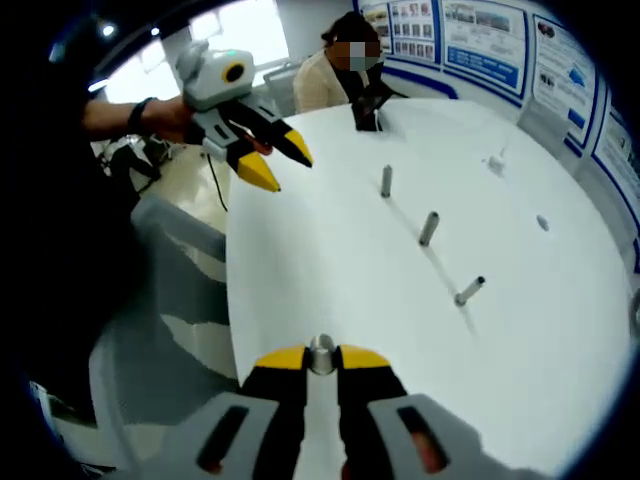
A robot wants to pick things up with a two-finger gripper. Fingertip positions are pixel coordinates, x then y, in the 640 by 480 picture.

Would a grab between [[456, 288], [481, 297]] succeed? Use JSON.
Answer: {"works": true}

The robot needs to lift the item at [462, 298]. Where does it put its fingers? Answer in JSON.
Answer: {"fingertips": [[457, 291], [479, 291]]}

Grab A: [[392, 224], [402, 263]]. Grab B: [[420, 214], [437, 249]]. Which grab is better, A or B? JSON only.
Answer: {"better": "B", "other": "misses"}

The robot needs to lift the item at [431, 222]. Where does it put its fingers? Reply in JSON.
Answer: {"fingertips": [[411, 229], [445, 231]]}

